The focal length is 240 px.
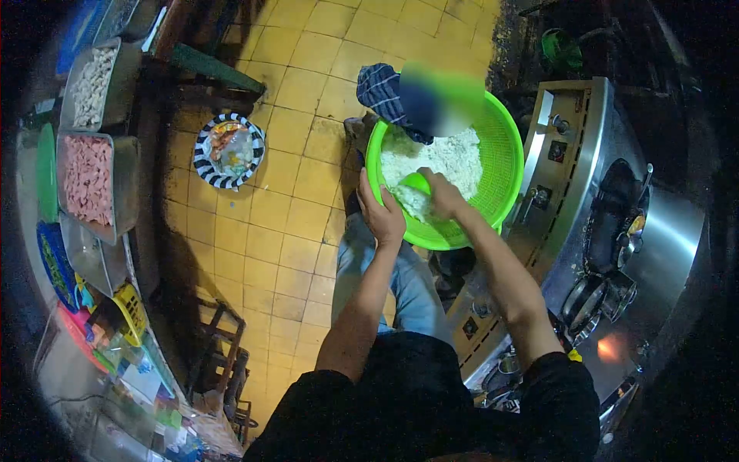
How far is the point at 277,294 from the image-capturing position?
4.221 ft

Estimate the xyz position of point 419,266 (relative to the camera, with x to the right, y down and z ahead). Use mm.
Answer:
(203, 143, 853)

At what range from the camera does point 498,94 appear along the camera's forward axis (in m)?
0.924

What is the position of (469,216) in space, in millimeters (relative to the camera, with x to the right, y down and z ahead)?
(197, -21, 415)

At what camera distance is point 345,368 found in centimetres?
30.8

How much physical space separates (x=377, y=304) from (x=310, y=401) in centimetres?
20.0

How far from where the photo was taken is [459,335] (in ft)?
2.872

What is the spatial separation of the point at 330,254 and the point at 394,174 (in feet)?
2.455

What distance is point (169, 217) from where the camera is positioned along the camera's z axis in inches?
38.60

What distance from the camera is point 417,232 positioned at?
1.730ft

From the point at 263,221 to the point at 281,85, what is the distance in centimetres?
66.5

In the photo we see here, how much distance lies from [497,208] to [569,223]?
0.260 metres

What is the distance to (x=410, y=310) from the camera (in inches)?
25.26

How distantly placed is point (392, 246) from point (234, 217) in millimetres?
973

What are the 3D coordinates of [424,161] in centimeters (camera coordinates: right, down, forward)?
(16.0, -17.9, 60.4)

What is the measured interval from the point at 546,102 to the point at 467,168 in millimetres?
501

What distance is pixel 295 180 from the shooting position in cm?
105.6

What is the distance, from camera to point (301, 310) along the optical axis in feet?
4.397
